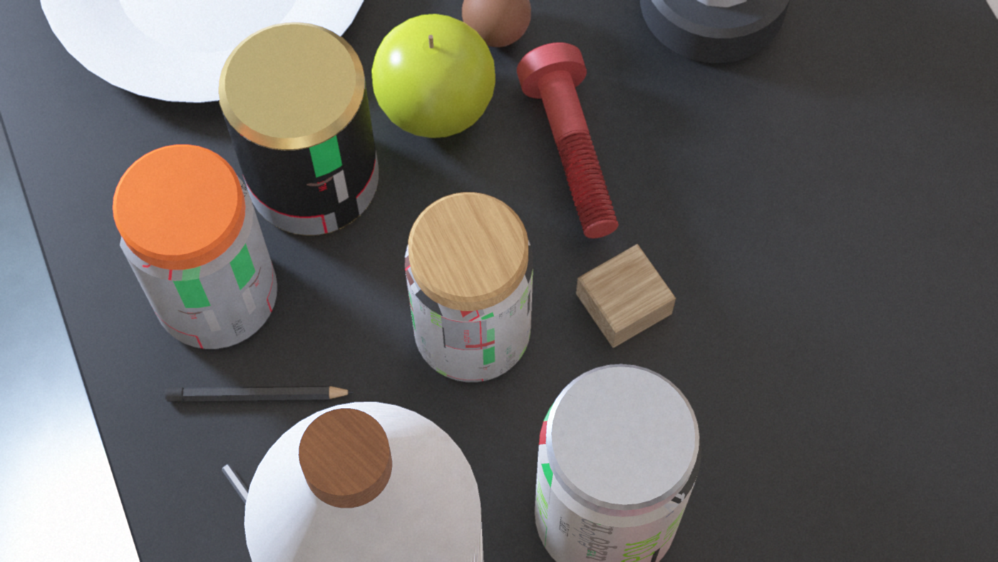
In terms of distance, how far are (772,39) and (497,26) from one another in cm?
16.2

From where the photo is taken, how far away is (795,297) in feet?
2.937

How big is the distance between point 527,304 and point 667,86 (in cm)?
19.7

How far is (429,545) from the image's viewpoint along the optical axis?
0.581 m

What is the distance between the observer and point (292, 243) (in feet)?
2.982

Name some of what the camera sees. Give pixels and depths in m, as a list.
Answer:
- pencil (253, 393): 0.867 m
- can (301, 126): 0.813 m

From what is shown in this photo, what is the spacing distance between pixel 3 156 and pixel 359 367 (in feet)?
4.072

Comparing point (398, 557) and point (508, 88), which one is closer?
point (398, 557)

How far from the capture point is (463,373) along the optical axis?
859mm

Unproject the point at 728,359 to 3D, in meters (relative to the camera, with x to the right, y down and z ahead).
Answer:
(0.124, 0.042, 0.881)

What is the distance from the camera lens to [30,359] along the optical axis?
188.3 cm

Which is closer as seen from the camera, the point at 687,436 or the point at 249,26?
the point at 687,436

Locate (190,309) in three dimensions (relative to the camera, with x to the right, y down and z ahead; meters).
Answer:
(-0.156, 0.015, 0.827)

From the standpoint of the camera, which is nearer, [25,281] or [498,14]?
[498,14]

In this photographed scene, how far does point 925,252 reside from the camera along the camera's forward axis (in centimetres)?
90.6

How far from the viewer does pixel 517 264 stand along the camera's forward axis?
0.780 m

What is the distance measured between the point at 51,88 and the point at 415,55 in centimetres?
22.4

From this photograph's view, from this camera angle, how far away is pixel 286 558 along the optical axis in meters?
0.582
